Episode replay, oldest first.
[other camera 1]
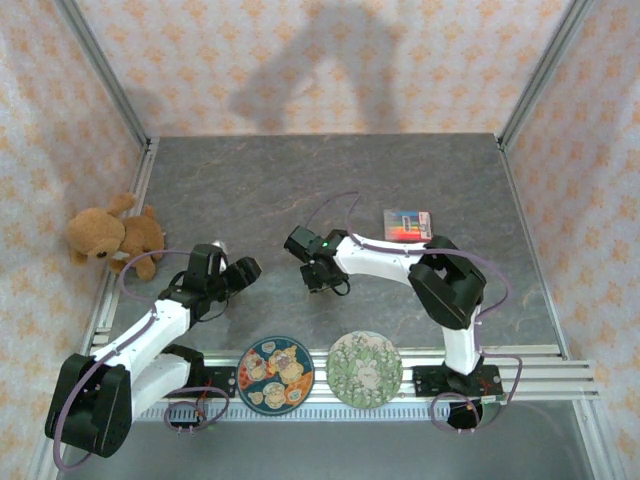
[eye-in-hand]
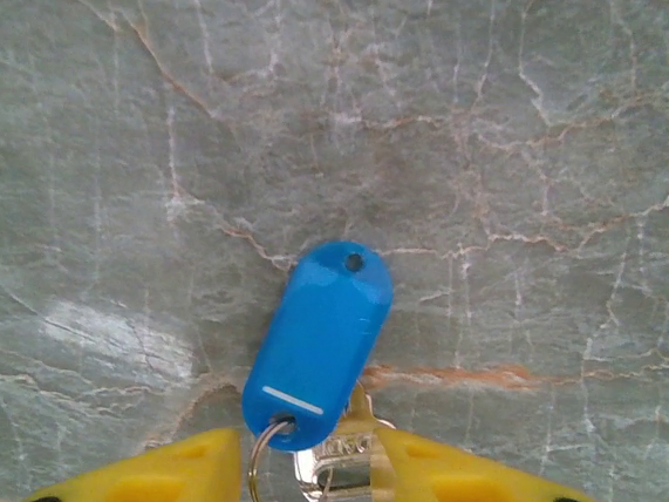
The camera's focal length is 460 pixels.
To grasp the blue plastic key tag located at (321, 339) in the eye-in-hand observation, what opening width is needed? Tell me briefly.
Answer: Looks like 22 mm.
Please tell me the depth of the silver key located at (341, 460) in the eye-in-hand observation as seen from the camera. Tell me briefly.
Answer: Approximately 109 mm.
